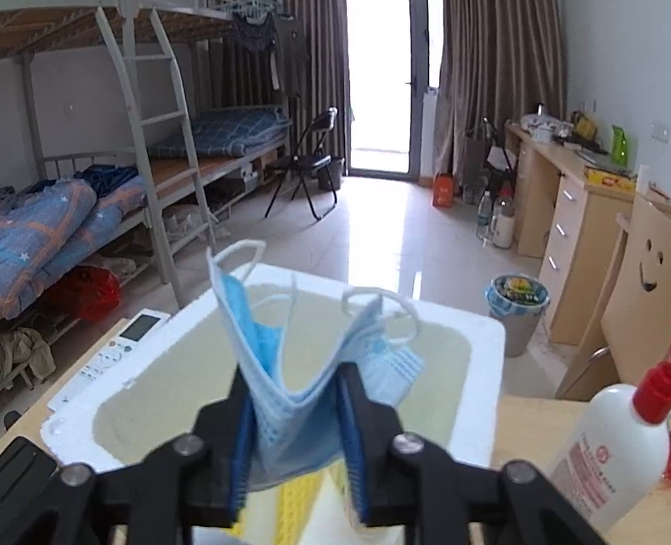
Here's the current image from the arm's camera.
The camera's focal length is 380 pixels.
What's the distance between the spot at 102,358 and the open foam box seen at 482,350, in cm?
Answer: 38cm
Tell me how far into the scene the open foam box seen at 482,350 sits, measured from the camera. Give it in cm.
Answer: 18cm
What's the camera's distance to the spot at 57,23, in cm?
Answer: 111cm
What distance separates the spot at 68,313 from the camera, in cm?
Answer: 142cm
